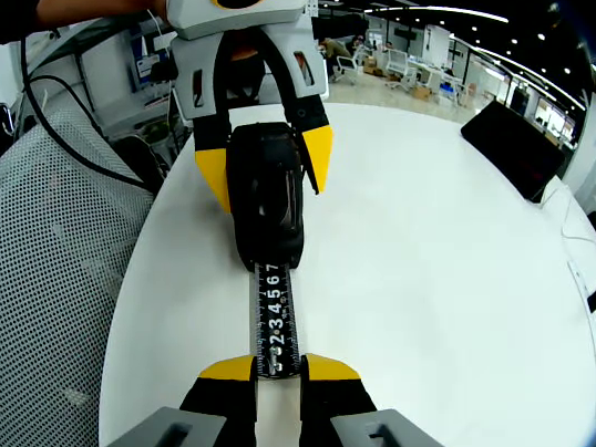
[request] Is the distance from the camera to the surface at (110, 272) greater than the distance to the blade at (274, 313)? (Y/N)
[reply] Y
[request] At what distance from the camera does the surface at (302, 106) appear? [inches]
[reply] approximately 5.6 in
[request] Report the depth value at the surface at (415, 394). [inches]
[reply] approximately 4.1 in
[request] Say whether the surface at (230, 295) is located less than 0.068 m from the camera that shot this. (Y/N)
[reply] N
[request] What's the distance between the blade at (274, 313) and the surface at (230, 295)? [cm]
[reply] approximately 4.1 cm
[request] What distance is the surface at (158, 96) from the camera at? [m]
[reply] approximately 1.005 m
